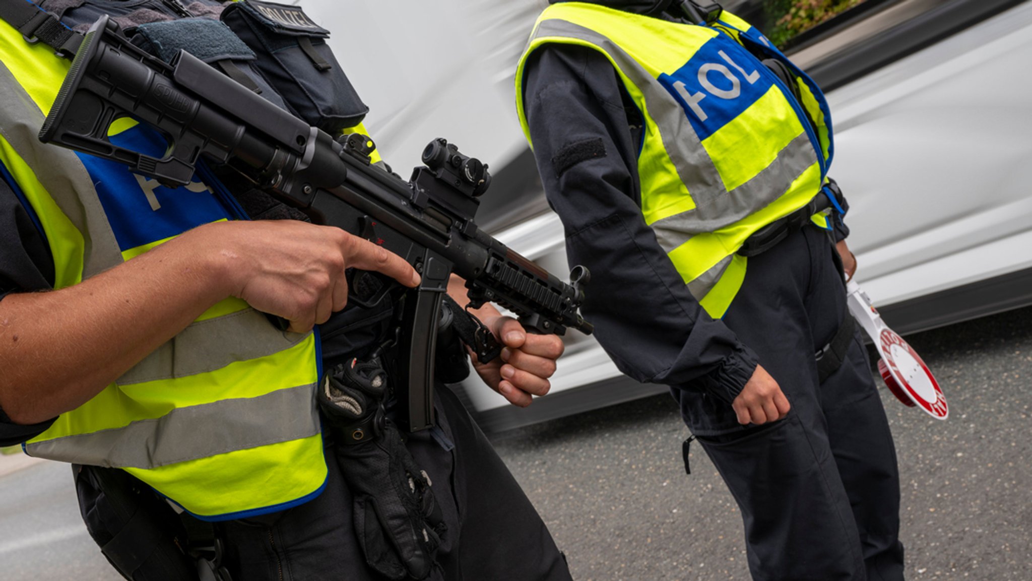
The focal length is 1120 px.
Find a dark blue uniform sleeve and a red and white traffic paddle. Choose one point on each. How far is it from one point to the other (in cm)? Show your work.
Dark blue uniform sleeve: at (620, 231), depth ≈ 152.8 cm
Red and white traffic paddle: at (898, 359), depth ≈ 174.3 cm
Difference across the image ≈ 48.7 cm
Depth difference = 174.3 − 152.8 = 21.5 cm
Straight-line distance = √(difference across the image² + depth difference²) = √(48.7² + 21.5²) = 53.2 cm
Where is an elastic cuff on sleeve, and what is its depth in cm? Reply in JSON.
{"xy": [729, 375], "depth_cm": 152.3}
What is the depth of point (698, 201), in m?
1.58
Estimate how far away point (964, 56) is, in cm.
215.3
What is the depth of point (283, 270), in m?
1.10
